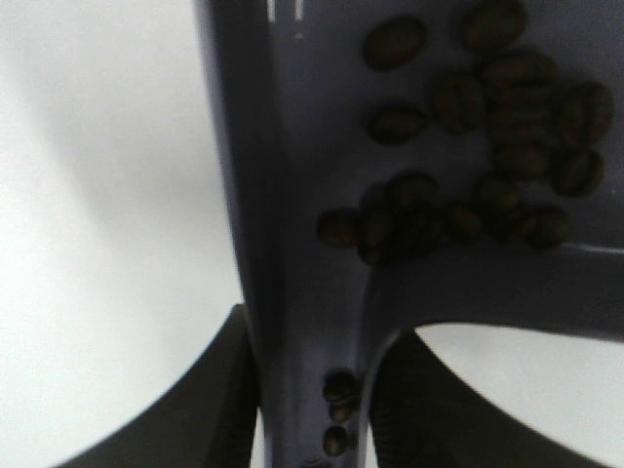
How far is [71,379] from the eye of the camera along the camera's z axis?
213mm

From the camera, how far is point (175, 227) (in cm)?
15.2

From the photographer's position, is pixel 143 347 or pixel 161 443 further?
pixel 143 347

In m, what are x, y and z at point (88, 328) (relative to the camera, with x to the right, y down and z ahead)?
(-0.087, 0.045, 0.190)

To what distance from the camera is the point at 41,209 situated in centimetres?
15.7

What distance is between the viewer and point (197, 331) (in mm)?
180

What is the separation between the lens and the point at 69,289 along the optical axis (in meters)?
0.178

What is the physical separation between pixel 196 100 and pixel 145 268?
0.068m

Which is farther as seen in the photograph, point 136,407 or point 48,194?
point 136,407

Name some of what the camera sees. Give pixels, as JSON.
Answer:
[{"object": "dustpan", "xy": [293, 145]}]

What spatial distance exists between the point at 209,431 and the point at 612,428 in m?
0.158

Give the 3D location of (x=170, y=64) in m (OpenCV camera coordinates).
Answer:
(-0.035, -0.037, 0.120)

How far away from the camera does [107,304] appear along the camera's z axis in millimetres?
179

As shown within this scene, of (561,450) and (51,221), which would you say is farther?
(51,221)

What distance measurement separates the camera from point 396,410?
86mm

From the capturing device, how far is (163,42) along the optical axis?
4.60 inches

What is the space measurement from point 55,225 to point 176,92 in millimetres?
71

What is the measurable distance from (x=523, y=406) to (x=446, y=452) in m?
0.123
